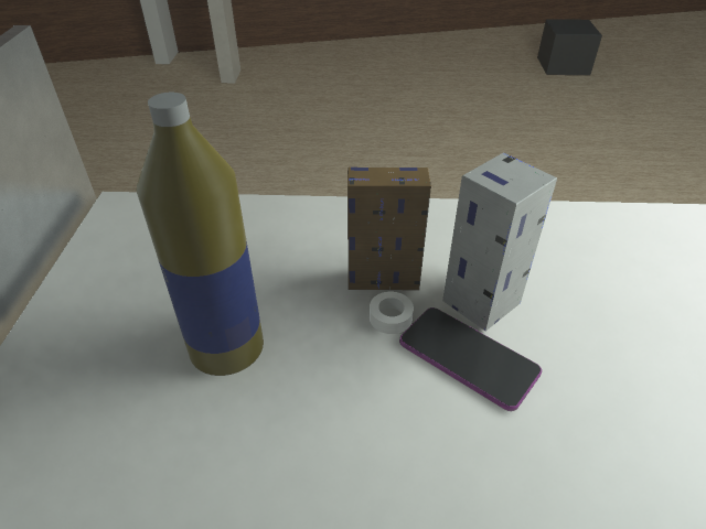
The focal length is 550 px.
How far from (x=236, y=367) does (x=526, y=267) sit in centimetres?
35.8

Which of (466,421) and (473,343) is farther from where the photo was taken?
(473,343)

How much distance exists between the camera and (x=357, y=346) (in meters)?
0.654

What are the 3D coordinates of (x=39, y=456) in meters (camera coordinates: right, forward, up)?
(-0.314, 0.549, -0.193)

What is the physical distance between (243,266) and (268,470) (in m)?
0.202

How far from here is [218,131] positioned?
7.649 ft

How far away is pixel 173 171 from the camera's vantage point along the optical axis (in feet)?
1.503

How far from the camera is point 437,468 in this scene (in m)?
0.539

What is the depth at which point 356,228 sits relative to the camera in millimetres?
655

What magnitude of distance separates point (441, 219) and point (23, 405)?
1.939 ft

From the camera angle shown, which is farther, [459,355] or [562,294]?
[562,294]

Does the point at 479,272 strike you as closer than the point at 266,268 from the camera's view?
Yes

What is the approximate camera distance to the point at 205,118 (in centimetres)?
242.0

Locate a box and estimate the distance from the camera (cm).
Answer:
(495, 237), 58.4 cm

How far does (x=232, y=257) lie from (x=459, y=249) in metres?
0.264

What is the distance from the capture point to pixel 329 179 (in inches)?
81.15

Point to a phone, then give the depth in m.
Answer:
(471, 358), 0.630 m

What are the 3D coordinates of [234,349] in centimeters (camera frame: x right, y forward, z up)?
(-13.0, 60.0, -9.3)

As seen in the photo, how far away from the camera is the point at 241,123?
7.814ft

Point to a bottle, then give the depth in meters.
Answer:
(200, 240), 0.492 meters
